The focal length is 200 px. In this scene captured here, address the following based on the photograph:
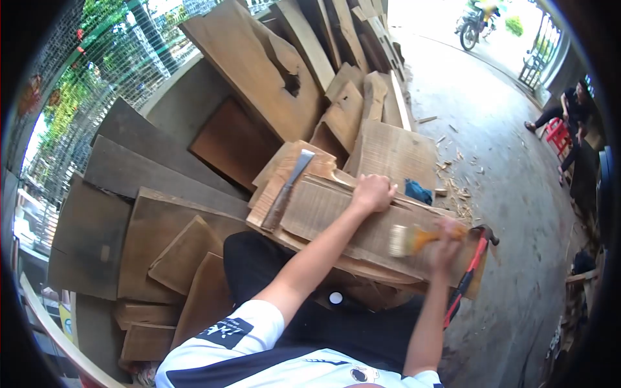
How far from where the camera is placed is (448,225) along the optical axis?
31.5 centimetres

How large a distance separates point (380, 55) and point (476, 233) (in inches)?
52.74

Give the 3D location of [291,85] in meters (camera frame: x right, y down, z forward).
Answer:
(-0.066, -0.439, 0.688)

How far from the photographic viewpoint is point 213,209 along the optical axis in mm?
629

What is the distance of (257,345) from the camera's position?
0.22m

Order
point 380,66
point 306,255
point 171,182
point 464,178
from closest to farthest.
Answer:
point 306,255 → point 171,182 → point 464,178 → point 380,66

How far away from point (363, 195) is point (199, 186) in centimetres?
51.7

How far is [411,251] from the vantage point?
15.69 inches

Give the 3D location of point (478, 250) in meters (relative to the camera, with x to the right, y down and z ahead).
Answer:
(0.490, 0.153, 0.404)

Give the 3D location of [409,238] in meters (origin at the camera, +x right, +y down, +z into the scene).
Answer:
(0.234, 0.093, 0.412)

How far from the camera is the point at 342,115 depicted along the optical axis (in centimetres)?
87.7

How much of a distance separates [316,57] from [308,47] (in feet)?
0.23

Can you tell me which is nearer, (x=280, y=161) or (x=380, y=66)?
(x=280, y=161)

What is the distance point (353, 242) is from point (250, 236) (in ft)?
1.02

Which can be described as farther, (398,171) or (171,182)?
(398,171)

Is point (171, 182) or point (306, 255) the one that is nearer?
point (306, 255)

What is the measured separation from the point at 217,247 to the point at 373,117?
0.95 m

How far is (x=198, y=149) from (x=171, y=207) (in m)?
0.21

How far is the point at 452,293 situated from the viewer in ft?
1.27

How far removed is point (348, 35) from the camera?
825 mm

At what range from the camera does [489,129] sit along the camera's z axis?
1099mm

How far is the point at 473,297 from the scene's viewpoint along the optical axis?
371 mm

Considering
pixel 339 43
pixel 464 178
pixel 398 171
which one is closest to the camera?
pixel 398 171
